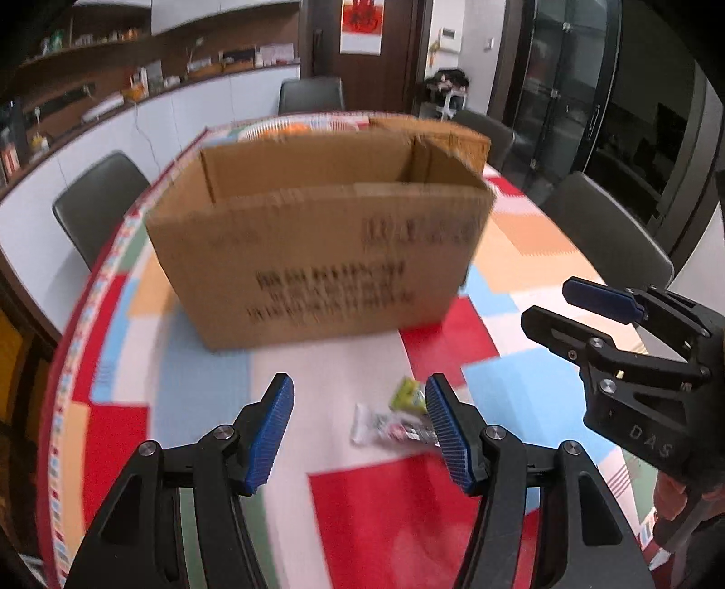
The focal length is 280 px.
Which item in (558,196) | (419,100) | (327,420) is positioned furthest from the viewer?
(419,100)

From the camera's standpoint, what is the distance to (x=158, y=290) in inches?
11.00

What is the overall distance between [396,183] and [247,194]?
15.9cm

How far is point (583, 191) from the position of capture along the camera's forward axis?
1.444 feet

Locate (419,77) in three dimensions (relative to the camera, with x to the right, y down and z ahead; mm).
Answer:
(473, -1817, 1594)

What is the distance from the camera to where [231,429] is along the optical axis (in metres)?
0.074

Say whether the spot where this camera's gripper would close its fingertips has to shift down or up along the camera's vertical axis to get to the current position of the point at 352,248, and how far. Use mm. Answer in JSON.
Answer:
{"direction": "up", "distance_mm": 71}

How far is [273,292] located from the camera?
7.22 inches

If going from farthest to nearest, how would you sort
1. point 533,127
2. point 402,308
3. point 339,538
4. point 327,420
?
point 533,127
point 402,308
point 327,420
point 339,538

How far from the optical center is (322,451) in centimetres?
18.8

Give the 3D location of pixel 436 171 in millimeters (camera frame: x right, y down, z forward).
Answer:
(71, -126, 228)

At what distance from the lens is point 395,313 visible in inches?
9.17

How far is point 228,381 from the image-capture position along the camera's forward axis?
8.60 inches

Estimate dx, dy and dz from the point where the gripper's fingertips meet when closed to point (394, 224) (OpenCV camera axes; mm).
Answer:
(21, -84, 27)

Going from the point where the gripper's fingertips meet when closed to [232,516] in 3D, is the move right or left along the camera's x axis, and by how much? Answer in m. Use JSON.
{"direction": "left", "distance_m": 0.029}

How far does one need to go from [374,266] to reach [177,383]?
0.669ft

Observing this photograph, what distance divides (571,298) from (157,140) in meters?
1.862

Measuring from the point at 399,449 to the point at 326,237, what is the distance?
16.0 cm

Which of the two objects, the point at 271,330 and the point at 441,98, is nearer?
the point at 271,330

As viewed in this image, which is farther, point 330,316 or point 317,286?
point 330,316

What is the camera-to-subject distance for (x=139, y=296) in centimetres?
27.1

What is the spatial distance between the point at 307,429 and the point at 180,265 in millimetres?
150

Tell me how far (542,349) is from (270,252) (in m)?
0.282

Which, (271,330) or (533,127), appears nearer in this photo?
(271,330)

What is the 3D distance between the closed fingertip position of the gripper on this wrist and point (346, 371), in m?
0.105

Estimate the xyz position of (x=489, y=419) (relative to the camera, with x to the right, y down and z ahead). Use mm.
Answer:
(111, 95, 207)

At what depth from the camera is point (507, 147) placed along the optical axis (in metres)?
0.577
